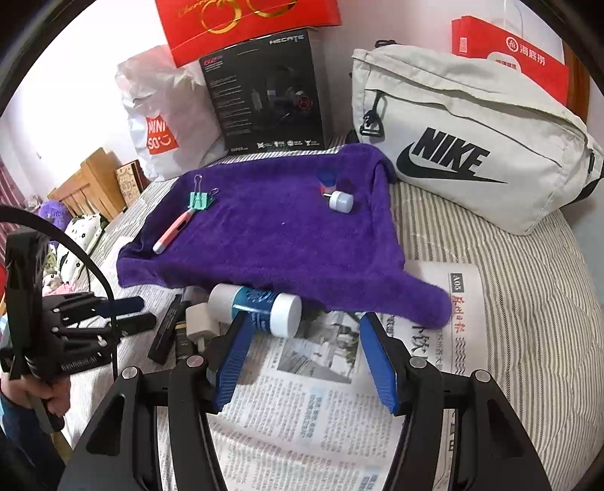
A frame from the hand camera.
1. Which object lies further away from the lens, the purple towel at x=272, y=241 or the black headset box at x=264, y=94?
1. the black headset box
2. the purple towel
1
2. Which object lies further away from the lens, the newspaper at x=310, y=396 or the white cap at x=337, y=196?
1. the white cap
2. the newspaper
1
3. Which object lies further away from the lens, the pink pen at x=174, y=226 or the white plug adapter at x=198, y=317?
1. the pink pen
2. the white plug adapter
1
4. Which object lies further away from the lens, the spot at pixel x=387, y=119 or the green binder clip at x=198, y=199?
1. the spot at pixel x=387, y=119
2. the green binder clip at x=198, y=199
2
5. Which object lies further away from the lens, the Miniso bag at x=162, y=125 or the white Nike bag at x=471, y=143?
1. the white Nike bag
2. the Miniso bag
2
